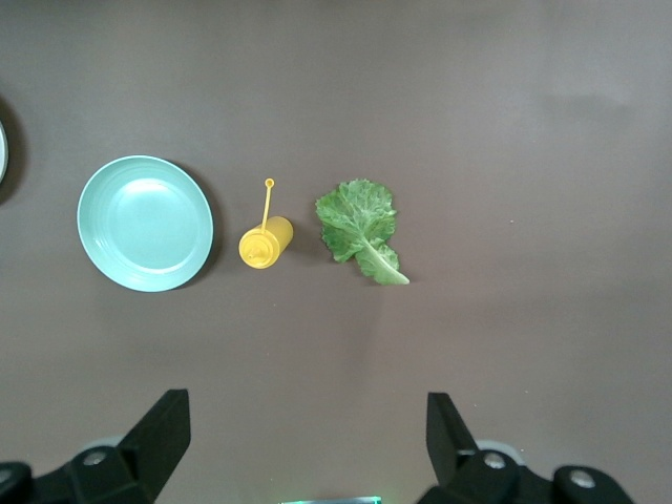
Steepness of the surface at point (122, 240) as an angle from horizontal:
2 degrees
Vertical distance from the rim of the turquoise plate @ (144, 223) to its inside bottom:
1.9 cm
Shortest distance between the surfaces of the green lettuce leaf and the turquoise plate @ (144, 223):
15.0 cm
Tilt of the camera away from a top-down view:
11 degrees
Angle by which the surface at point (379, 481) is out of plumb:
90 degrees
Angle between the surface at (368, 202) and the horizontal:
13 degrees
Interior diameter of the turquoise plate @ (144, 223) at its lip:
18.5 cm
